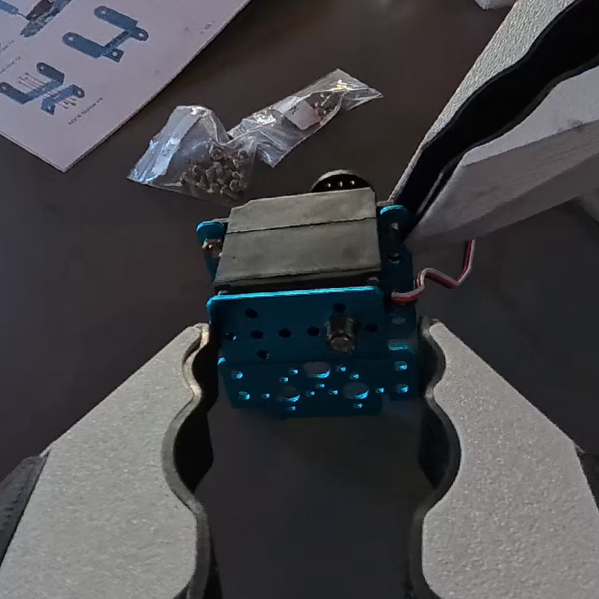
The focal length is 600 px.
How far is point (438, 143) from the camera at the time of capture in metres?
0.16

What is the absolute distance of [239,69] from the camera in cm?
31.1

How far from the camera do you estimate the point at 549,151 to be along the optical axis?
0.453 feet

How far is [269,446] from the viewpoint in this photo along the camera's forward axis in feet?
0.61

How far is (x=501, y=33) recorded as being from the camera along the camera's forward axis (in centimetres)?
16.7

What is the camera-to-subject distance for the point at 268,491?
176mm

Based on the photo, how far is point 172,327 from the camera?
222 mm

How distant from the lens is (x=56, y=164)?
28.9 cm
